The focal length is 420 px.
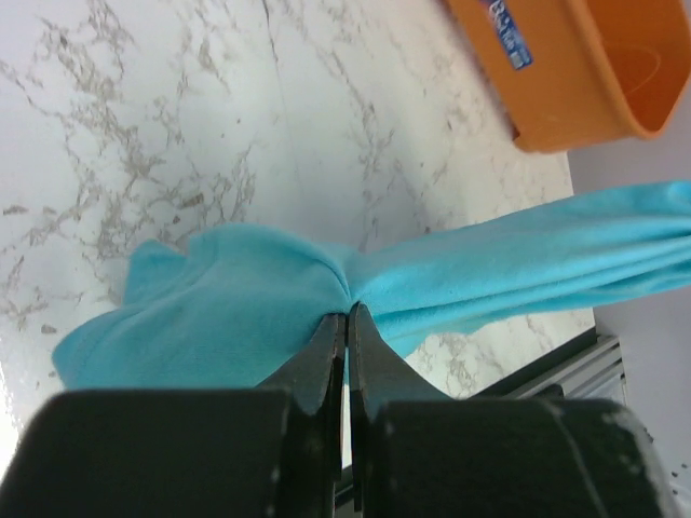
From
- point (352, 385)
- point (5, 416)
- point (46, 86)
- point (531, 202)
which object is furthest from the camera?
point (531, 202)

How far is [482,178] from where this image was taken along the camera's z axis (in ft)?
1.943

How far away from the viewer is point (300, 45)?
0.447m

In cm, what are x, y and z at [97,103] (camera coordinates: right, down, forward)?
(-20.7, -12.9, 34.1)

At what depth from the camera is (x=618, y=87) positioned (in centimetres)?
47.5

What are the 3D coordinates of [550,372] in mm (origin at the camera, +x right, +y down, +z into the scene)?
(311, 176, 660)

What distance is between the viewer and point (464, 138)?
22.78 inches

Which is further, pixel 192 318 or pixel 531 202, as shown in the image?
pixel 531 202

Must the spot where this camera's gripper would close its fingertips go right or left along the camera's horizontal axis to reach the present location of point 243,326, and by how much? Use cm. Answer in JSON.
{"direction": "left", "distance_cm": 4.0}

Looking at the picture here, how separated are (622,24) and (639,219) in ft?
2.038

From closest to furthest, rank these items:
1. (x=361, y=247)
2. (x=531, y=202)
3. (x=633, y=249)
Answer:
(x=633, y=249) < (x=361, y=247) < (x=531, y=202)

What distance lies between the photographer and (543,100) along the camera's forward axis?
549mm

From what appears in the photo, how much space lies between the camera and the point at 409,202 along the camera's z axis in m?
0.517

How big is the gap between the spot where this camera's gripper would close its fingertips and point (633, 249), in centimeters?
14.7

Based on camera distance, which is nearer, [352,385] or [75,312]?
[352,385]

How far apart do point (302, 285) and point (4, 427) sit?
11.41 inches

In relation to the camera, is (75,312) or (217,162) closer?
(75,312)

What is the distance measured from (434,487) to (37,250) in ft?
1.229

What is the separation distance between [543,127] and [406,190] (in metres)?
0.230

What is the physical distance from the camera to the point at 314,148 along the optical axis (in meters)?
0.449

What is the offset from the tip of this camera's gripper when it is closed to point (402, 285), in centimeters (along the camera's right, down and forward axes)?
(2.1, -0.9, 1.0)

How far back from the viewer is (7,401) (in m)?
0.300

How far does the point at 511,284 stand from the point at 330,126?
33.7cm

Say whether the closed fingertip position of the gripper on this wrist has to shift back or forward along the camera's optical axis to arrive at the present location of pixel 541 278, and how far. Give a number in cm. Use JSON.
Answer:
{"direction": "forward", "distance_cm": 3.6}

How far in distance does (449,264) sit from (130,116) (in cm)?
31.8

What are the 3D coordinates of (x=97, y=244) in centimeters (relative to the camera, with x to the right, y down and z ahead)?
(-20.3, -1.3, 33.6)

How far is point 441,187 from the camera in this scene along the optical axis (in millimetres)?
548
